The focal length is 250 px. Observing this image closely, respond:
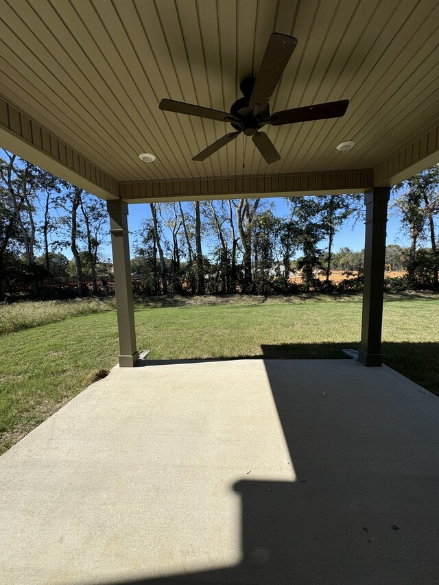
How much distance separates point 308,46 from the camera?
1380mm

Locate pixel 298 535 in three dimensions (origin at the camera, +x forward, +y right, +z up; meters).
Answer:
(1.23, 0.39, -1.21)

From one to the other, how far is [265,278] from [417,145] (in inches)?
363

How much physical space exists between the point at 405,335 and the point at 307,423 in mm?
4087

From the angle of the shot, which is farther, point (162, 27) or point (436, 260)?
point (436, 260)

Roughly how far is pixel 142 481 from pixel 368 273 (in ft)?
11.1

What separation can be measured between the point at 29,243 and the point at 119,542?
15.0 meters

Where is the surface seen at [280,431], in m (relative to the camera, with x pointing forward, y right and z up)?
(2.05, 0.50, -1.15)

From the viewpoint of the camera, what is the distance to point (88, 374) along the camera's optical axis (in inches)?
132

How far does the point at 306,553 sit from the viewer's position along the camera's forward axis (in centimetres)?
116

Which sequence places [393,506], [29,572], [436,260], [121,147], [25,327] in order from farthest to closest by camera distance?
[436,260] > [25,327] > [121,147] > [393,506] > [29,572]

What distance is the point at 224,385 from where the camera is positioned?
2898 mm

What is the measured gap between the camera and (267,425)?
2.13m

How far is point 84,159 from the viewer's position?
8.65 feet

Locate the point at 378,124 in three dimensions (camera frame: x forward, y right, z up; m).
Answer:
(2.13, 1.37, 1.45)

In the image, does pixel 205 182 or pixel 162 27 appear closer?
pixel 162 27

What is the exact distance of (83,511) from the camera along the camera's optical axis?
4.53 ft

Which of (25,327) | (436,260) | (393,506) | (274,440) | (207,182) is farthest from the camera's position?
(436,260)

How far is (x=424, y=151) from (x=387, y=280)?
1057 centimetres

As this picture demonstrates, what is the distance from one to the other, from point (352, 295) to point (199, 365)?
9.30m

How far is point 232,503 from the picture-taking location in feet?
4.65

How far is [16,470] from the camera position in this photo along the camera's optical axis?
1691 millimetres
